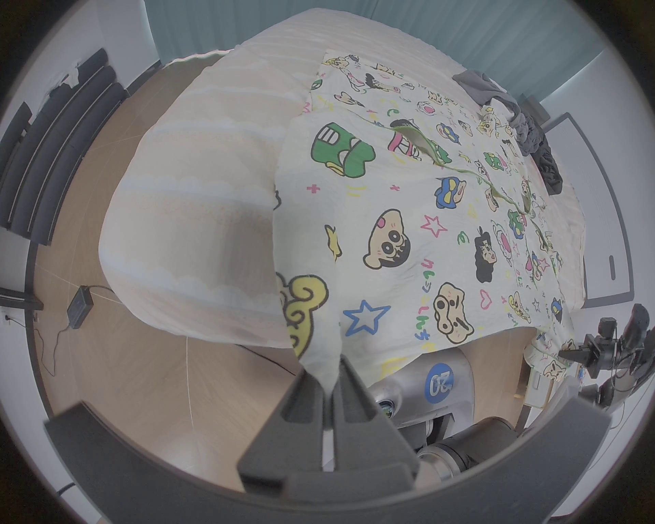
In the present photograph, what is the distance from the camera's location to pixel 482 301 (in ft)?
0.439

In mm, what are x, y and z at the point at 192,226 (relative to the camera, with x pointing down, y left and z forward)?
(-27, 102, 114)

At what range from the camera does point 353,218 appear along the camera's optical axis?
12.0cm

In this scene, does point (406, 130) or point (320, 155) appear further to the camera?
point (406, 130)

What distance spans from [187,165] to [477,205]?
1.002ft

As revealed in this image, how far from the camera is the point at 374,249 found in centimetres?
12.0

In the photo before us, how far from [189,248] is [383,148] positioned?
178 millimetres

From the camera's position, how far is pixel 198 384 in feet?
1.367

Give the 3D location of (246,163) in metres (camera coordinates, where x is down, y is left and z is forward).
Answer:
(-0.083, 0.068, 0.130)

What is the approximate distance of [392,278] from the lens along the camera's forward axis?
117 mm

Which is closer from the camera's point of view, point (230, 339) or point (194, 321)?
point (194, 321)

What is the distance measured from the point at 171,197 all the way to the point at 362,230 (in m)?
0.157

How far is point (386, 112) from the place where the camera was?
0.527 ft

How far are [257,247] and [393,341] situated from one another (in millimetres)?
111

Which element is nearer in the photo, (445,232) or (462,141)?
(445,232)

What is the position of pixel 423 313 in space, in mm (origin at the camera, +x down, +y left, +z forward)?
(36, -68, 113)

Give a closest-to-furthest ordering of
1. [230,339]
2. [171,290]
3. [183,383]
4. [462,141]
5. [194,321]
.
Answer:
[171,290]
[194,321]
[230,339]
[462,141]
[183,383]

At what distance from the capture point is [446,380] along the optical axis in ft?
1.036

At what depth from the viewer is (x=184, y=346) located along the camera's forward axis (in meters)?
0.437

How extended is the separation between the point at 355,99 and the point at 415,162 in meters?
0.104

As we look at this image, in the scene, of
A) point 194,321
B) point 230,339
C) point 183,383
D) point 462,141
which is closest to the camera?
point 194,321

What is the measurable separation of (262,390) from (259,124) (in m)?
0.632

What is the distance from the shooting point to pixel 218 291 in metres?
0.118
